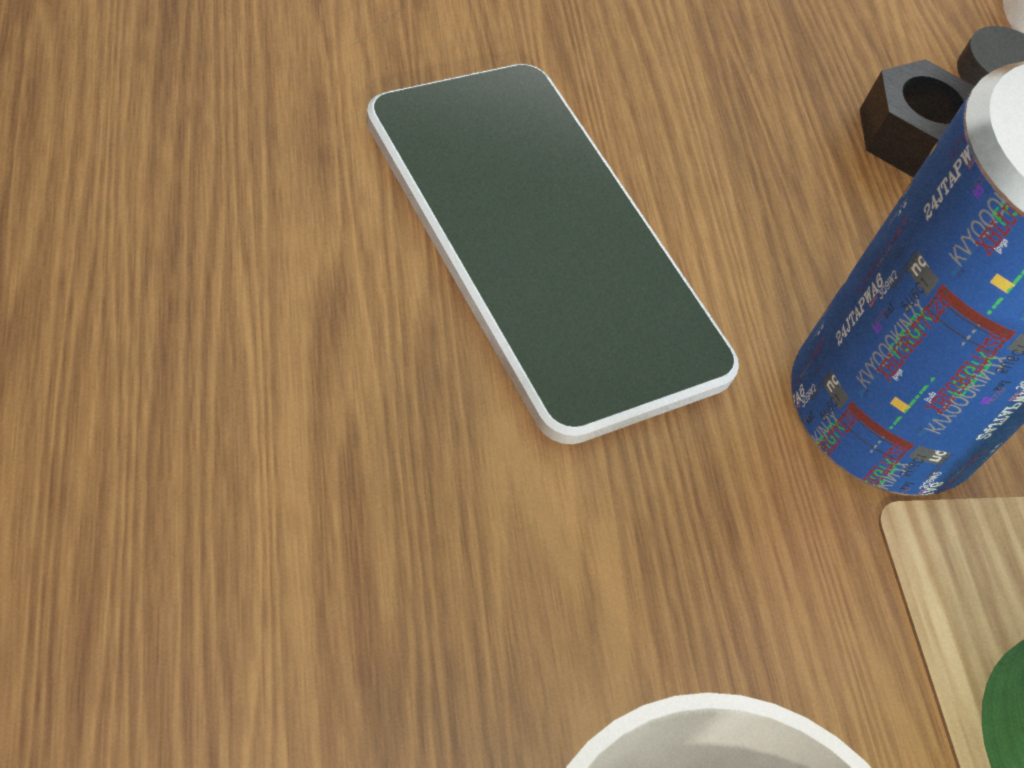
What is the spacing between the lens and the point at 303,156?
1.333ft

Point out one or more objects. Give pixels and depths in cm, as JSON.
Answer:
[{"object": "nut", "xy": [902, 125], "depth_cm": 44.4}]

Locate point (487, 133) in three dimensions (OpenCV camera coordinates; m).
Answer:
(-0.008, -0.086, 0.417)

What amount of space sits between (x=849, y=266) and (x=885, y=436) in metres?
0.09

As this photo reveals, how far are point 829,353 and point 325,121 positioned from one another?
0.611 ft

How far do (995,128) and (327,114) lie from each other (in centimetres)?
22.3

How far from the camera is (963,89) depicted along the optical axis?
0.46 meters

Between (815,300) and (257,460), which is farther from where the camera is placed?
(815,300)

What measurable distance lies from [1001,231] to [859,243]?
0.481 feet

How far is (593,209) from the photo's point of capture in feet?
1.33

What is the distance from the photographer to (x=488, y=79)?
0.43m

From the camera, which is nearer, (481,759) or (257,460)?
(481,759)

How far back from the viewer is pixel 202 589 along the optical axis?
12.50 inches

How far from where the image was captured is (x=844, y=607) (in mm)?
350

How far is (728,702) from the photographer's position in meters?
0.24

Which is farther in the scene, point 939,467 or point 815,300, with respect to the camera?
point 815,300

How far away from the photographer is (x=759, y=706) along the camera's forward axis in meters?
0.24

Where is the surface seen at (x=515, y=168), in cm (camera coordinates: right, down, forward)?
(0.1, -7.3, 41.0)
